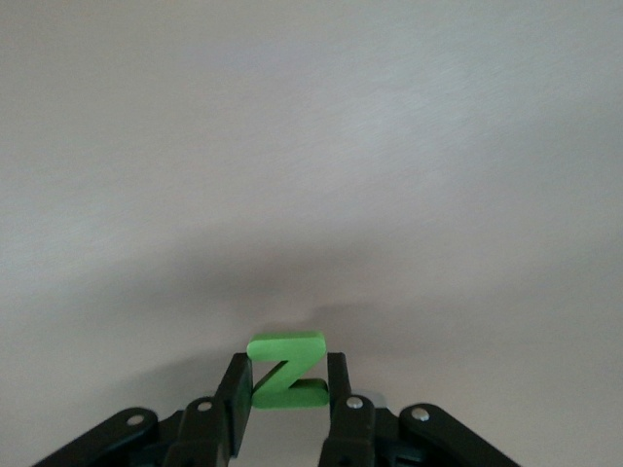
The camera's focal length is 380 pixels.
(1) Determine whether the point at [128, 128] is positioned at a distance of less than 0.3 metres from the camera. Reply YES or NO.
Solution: YES
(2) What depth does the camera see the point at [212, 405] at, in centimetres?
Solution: 11.6
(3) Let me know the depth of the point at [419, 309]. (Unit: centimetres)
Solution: 18.4
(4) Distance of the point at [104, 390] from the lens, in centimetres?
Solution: 19.2
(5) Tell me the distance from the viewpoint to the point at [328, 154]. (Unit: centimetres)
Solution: 17.8
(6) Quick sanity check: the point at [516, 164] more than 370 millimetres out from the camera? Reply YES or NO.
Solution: NO
